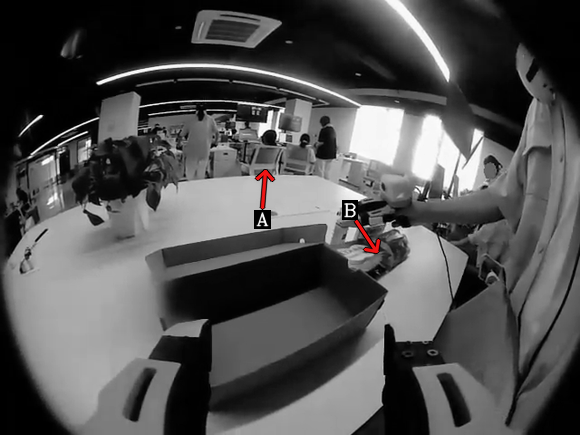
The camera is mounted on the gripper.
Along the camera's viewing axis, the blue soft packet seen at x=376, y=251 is 45 centimetres out.
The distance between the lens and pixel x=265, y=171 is 255 centimetres.
